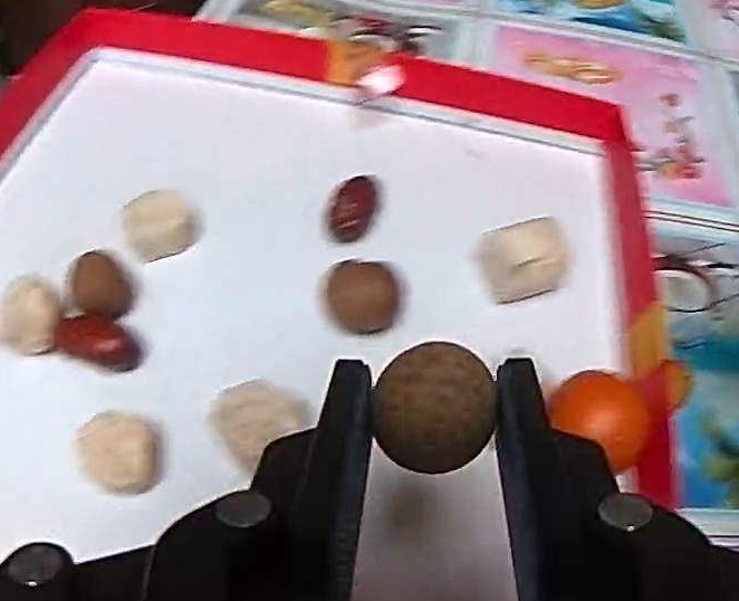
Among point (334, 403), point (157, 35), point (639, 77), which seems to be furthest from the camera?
point (639, 77)

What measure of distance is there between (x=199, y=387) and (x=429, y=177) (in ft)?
0.431

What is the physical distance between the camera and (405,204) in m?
0.269

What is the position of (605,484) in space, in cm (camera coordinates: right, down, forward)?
(3.1, 2.6, 8.7)

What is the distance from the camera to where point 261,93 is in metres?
0.305

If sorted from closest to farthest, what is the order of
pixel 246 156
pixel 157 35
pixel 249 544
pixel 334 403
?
pixel 249 544
pixel 334 403
pixel 246 156
pixel 157 35

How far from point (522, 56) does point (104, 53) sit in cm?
22.3

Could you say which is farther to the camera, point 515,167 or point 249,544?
point 515,167

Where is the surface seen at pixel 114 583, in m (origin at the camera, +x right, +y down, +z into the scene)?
(-0.032, 0.036, 0.077)

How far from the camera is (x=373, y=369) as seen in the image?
0.726 ft

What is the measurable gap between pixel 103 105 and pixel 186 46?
0.049 meters

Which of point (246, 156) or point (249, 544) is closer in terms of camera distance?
point (249, 544)

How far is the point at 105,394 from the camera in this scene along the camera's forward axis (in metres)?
0.206

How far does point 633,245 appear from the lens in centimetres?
24.3

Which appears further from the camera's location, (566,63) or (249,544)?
(566,63)

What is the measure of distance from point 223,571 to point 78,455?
0.412ft

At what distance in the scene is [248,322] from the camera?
0.748 feet

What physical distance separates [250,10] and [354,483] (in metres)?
0.323

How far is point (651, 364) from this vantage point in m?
0.207

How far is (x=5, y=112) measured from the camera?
250mm

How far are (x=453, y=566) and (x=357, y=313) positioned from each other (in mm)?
83

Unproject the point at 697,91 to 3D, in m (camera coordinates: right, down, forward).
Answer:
(0.185, -0.115, 0.343)

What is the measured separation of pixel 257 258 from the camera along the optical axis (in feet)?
0.806
